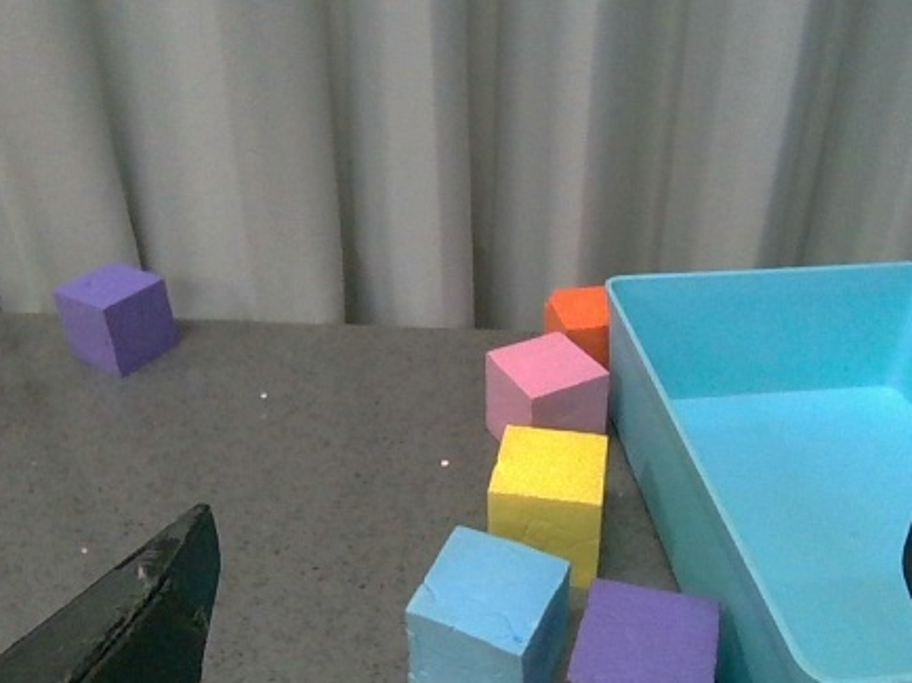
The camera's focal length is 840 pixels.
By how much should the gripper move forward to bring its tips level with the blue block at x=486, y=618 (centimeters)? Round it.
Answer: Estimated 18 centimeters.
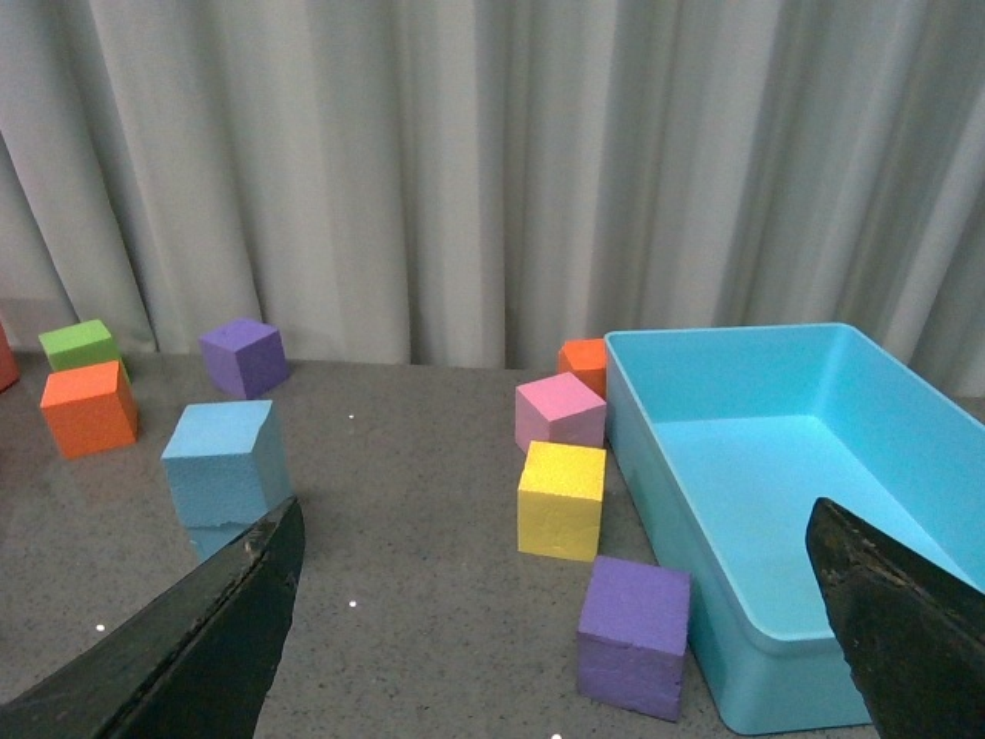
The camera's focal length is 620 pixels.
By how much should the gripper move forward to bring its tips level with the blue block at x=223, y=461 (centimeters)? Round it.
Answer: Estimated 23 centimeters.
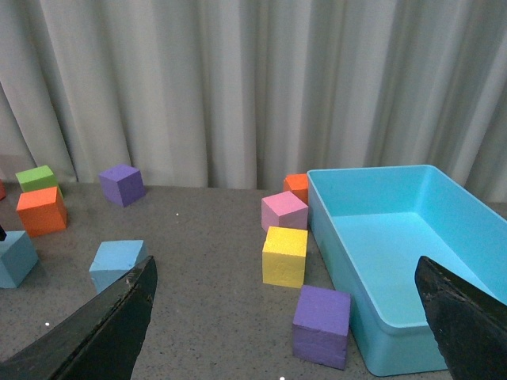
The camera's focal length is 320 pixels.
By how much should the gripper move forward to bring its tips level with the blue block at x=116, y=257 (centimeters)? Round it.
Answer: Estimated 25 centimeters.
